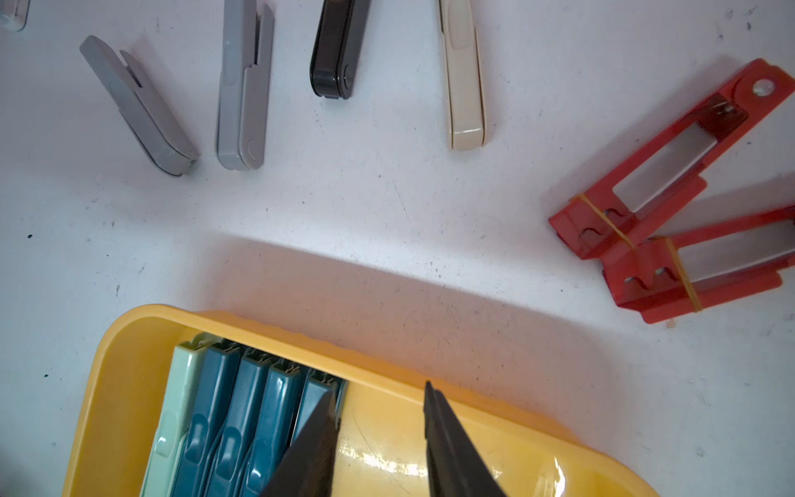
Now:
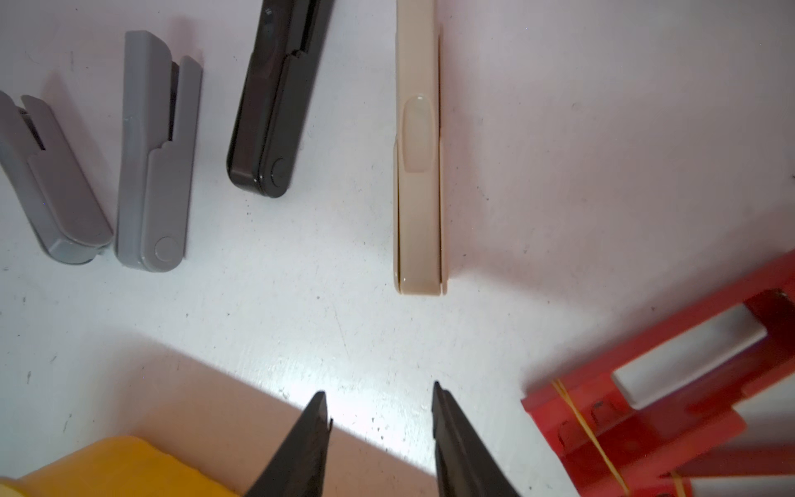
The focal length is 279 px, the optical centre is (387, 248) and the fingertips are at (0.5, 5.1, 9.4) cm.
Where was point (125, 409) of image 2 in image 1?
[213, 300]
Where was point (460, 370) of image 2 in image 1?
[498, 211]
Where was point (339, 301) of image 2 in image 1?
[397, 176]
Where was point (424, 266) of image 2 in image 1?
[471, 117]
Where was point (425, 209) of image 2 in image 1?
[469, 76]
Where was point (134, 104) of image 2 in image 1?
[233, 34]
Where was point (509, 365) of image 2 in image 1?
[536, 200]
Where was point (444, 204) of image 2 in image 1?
[482, 72]
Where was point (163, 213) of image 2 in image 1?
[253, 120]
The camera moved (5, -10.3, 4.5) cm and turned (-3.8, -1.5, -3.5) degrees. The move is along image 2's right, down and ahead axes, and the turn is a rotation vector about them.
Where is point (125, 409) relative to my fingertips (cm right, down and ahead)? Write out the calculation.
Same point in image 1: (213, 300)
Lens distortion: small
Corrected for the turn = (213, 300) rotated by (3.8, 1.5, 3.5) degrees = (222, 270)
Disparity in y = 270 - 409 = -139 px
Pixels from centre = 270 - 248 = 22 px
Depth = (focal length × move down - pixels from centre × move ahead) / disparity = (279 × (-10.3) - 22 × 4.5) / (-139) = (-2873.7 - 99) / (-139) = -2972.7 / (-139) = 21.4 cm
Right of the camera ≈ -20.1 cm
Down from the camera ≈ 11.6 cm
Offset = (right, down, depth) - fingertips = (-20.1, 11.6, 21.4) - (0.5, 5.1, 9.4) = (-20.6, 6.5, 12.0) cm
Between the fingers? no
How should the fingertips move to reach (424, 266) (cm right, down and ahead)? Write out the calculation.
Same point in image 1: (471, 117)
Lens distortion: small, but non-square pixels can throw off triangulation
Depth ≈ 14.0 cm
Right of the camera = (x - centre x) × depth / focal length = (424 - 387) × 14.0 / 279 = 1.9 cm
Down from the camera = (y - centre y) × depth / focal length = (266 - 248) × 14.0 / 279 = 0.9 cm
Offset = (right, down, depth) - fingertips = (1.9, 0.9, 14.0) - (0.5, 5.1, 9.4) = (1.4, -4.2, 4.6) cm
Between the fingers? no
